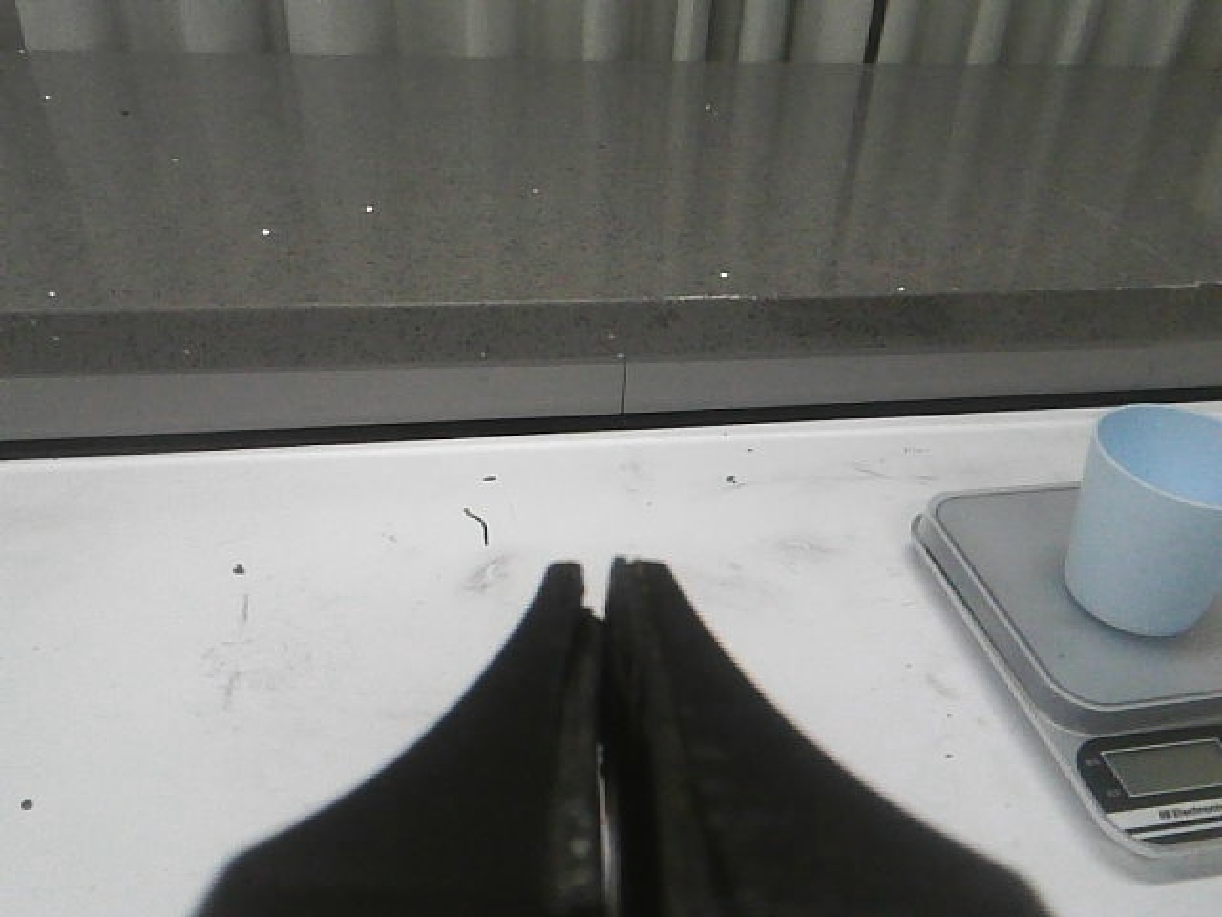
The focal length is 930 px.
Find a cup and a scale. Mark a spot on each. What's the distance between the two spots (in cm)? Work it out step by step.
Cup: at (1142, 562), depth ≈ 39.3 cm
Scale: at (1121, 705), depth ≈ 38.8 cm
Difference in the image plane ≈ 5.9 cm
Depth difference = 39.3 − 38.8 = 0.5 cm
Straight-line distance = √(difference in the image plane² + depth difference²) = √(5.9² + 0.5²) = 5.9 cm
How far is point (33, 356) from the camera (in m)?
0.526
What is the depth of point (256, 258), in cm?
58.3
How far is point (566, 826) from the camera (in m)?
0.066
